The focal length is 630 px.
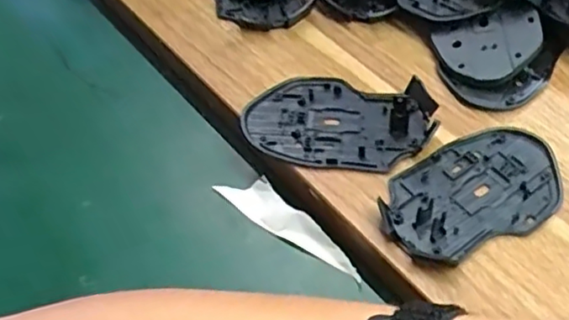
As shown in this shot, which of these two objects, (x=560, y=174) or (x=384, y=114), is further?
(x=384, y=114)

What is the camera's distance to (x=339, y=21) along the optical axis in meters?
0.453

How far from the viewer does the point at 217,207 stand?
0.395 meters

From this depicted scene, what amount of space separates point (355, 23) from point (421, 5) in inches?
1.91

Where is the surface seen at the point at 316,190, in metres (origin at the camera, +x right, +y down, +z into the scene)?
(0.019, 0.018, 0.363)

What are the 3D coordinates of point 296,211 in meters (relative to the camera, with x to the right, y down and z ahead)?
(0.008, 0.030, 0.371)

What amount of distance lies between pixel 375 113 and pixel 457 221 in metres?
0.092

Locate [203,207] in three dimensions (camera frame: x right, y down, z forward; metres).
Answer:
(-0.048, 0.030, 0.395)

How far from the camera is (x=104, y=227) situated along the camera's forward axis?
1.306 feet

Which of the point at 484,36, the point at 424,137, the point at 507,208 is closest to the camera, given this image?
the point at 507,208

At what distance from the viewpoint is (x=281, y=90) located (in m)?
0.407

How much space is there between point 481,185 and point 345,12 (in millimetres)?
171

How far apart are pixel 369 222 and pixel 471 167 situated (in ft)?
0.238

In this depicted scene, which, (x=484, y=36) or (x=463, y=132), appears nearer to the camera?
(x=463, y=132)

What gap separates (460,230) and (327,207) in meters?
0.076

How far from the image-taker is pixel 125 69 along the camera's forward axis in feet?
1.511

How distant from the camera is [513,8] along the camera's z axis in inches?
16.61

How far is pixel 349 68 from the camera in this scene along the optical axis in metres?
0.425

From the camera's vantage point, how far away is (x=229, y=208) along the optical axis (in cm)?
39.2

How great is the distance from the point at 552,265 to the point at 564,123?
0.112 m

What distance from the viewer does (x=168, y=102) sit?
0.442 m

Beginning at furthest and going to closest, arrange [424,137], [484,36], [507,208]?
1. [484,36]
2. [424,137]
3. [507,208]

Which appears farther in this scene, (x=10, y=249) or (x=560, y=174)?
(x=10, y=249)
